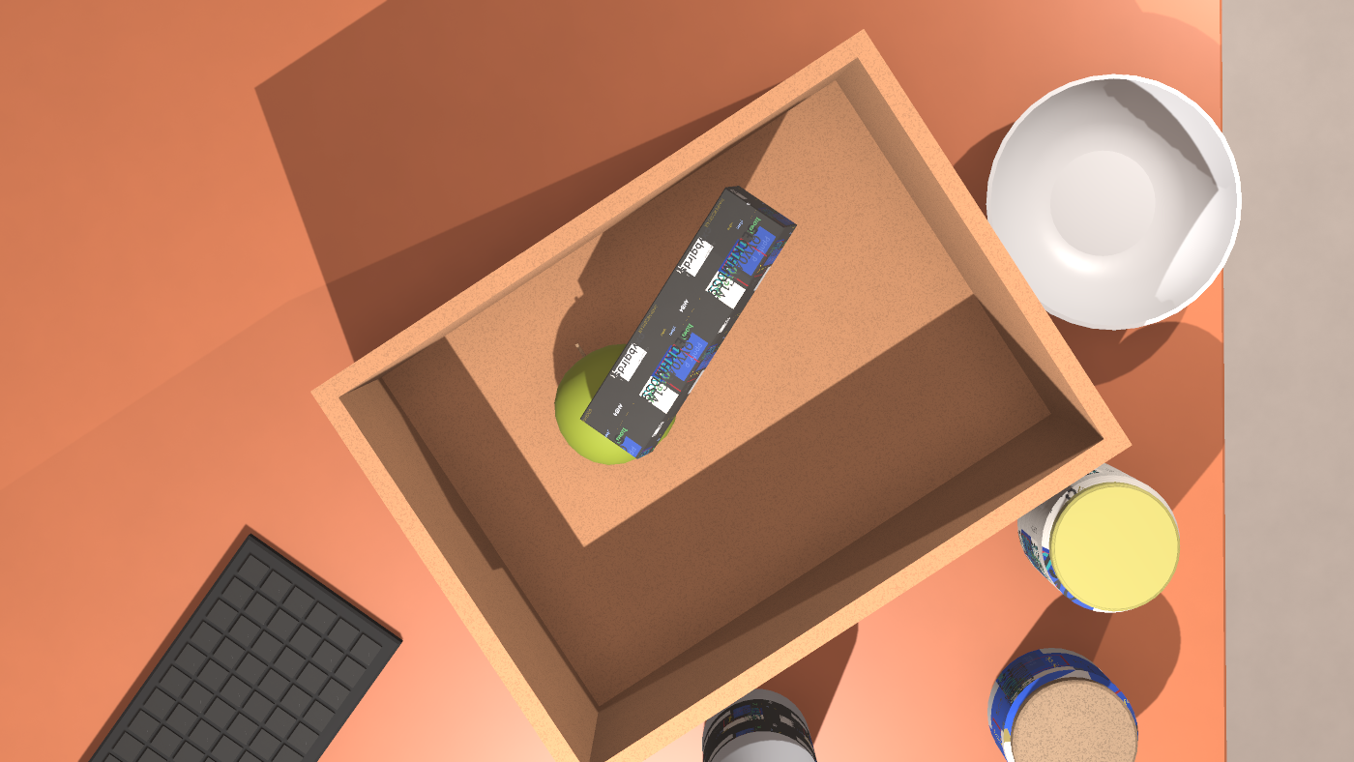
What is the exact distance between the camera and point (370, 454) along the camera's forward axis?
151.0 cm

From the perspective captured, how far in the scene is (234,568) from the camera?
1721 mm

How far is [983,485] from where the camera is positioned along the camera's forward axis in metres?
1.618

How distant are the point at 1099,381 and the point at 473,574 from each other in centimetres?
46.5

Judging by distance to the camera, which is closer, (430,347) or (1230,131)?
(430,347)

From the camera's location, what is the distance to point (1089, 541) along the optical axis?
62.56 inches

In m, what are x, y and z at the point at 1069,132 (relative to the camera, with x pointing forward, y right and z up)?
(1.706, 0.269, 0.170)

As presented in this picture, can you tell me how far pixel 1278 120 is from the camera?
2.635 m

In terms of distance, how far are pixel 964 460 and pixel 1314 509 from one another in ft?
3.454

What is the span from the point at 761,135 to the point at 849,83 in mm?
99

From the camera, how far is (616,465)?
5.667 ft

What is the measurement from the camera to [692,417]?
172.5cm

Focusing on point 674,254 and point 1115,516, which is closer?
point 1115,516

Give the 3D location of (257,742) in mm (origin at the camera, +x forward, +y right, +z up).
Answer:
(1725, -291, -251)

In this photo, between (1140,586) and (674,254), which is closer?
(1140,586)

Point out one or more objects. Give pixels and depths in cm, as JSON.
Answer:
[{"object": "jar", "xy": [1103, 541], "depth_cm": 158.9}]

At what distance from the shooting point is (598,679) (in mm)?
1736

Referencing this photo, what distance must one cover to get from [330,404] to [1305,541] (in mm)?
1461
